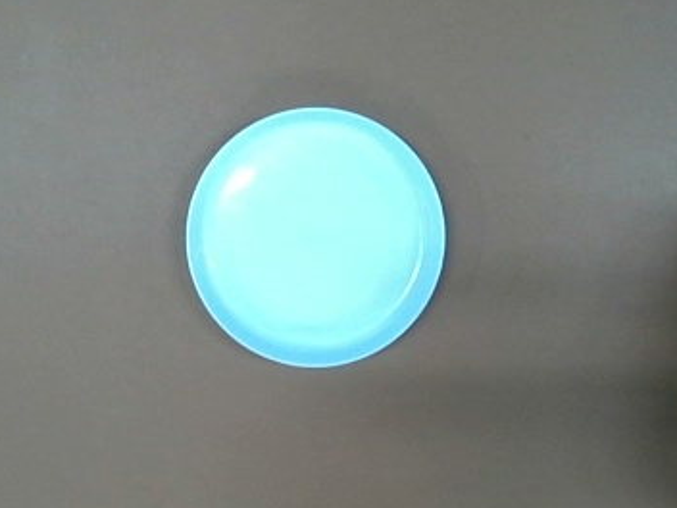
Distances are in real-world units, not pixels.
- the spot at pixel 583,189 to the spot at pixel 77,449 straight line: 42.9 centimetres
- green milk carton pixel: Not found
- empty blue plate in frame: YES
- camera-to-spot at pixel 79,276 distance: 54.8 centimetres
